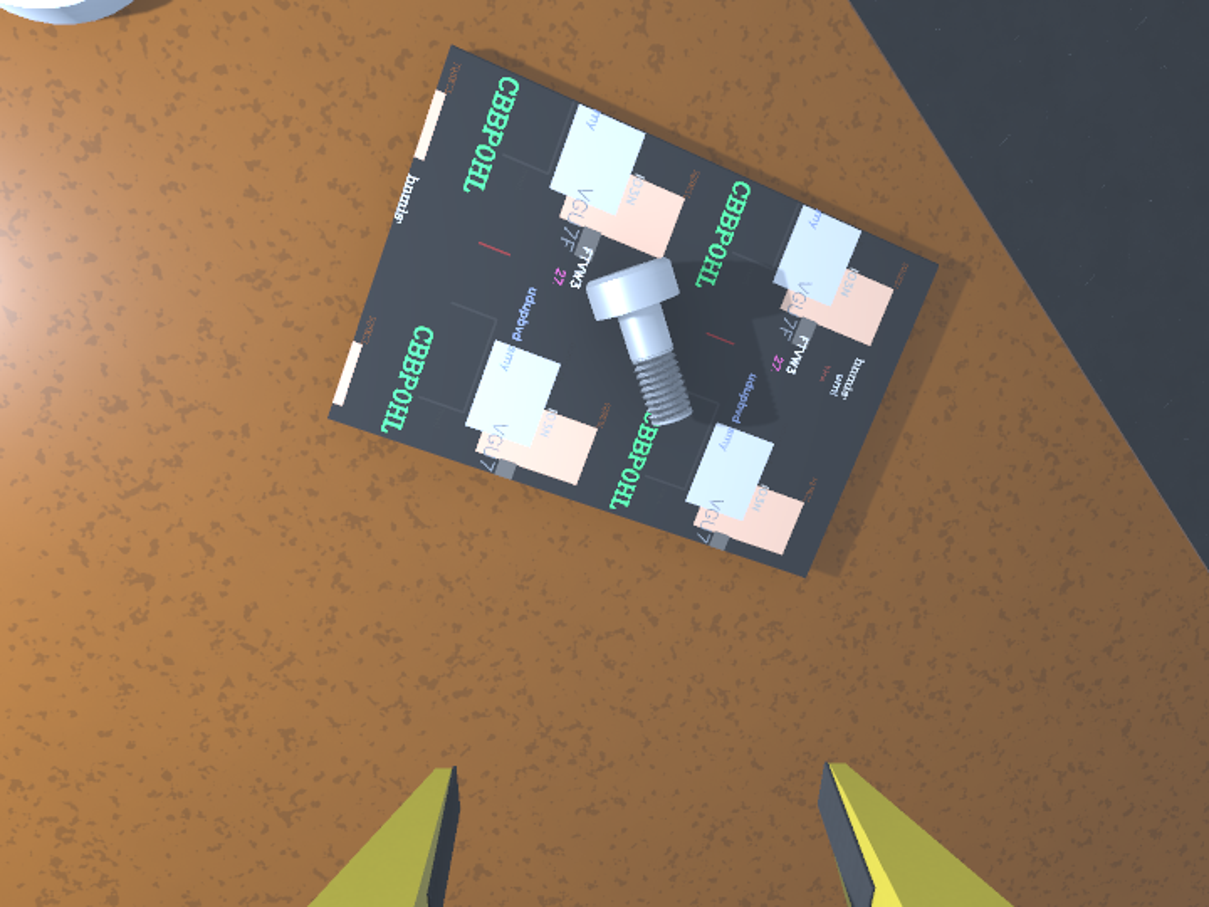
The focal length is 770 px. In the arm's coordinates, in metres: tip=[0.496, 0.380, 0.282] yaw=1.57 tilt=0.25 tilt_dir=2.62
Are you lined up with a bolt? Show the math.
Bolt: at (645, 331)
Going straight down, the gripper lands at: (543, 488)
Offset right in the picture ≈ 0.043 m
Offset up in the picture ≈ 0.074 m
Picture right, in the arm's axes = (cos(yaw), sin(yaw)) = (cos(1.57), sin(1.57)) = (0.001, 1.000)
Picture up, in the arm's axes = (-sin(yaw), cos(yaw)) = (-1.000, 0.001)
Move = offset right × picture right + offset up × picture up = 0.043 × (0.001, 1.000) + 0.074 × (-1.000, 0.001) = (-0.074, 0.043) m
Target = tip + move = (0.496, 0.380) + (-0.074, 0.043) = (0.422, 0.423) m
Distance to move = √((-0.074)² + 0.043²) = 0.086 m
Lined up (within 0.02 m)? 0.086 ≥ 0.02, so no
